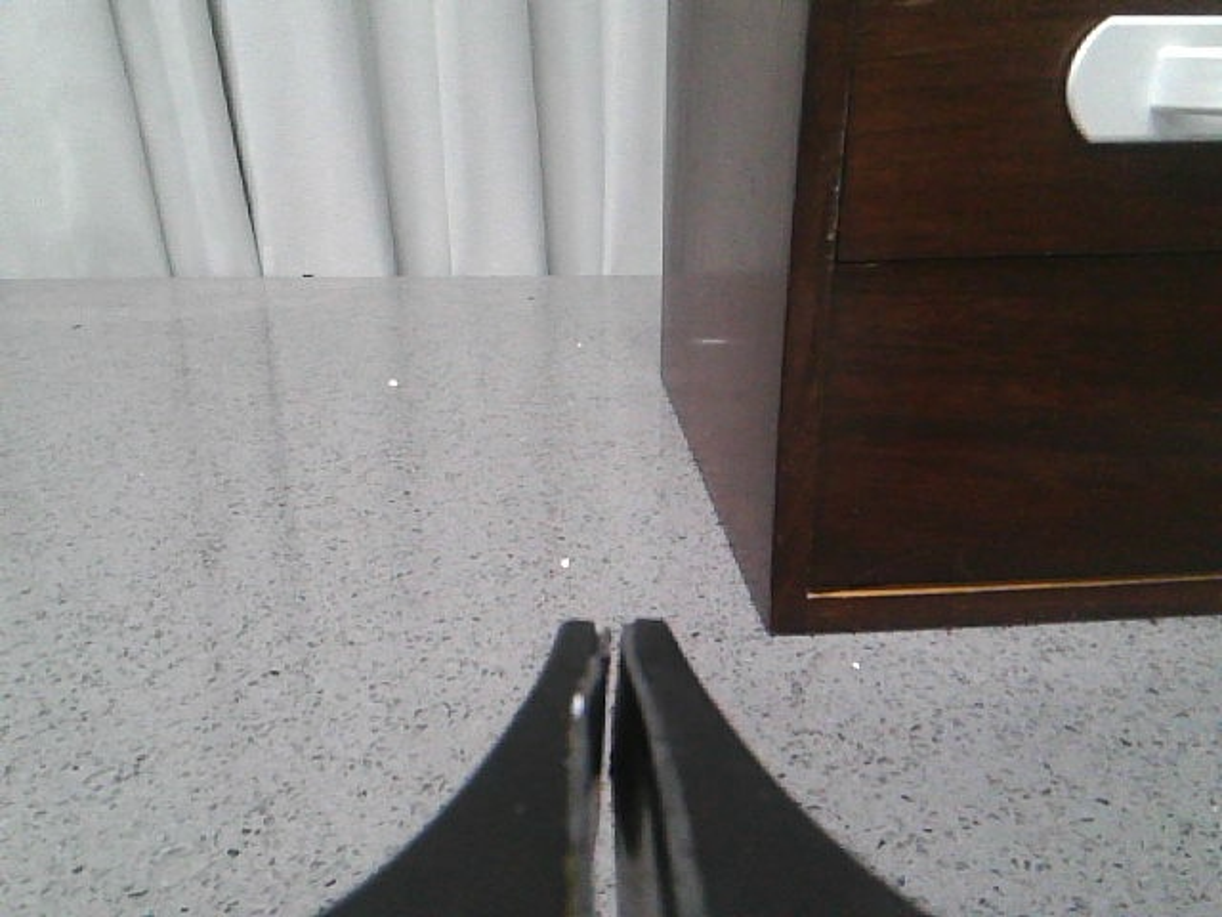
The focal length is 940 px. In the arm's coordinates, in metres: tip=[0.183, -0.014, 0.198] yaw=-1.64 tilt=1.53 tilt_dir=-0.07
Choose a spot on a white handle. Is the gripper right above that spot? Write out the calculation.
White handle: at (1146, 75)
Where the gripper would land: below the picture
Error right in the picture: about 0.137 m
Error up in the picture: about 0.156 m
Picture right, in the arm's axes = (cos(yaw), sin(yaw)) = (cos(-1.64), sin(-1.64)) = (-0.069, -0.998)
Picture up, in the arm's axes = (-sin(yaw), cos(yaw)) = (0.998, -0.069)
Move = error right * picture right + error up * picture up = 0.137 * (-0.069, -0.998) + 0.156 * (0.998, -0.069) = (0.146, -0.147) m
New position = tip + move = (0.183, -0.014) + (0.146, -0.147) = (0.329, -0.161) m
Length of the move = sqrt(0.146^2 + (-0.147)^2) = 0.207 m
Lined up (within 0.02 m)? 0.207 >= 0.02, so no
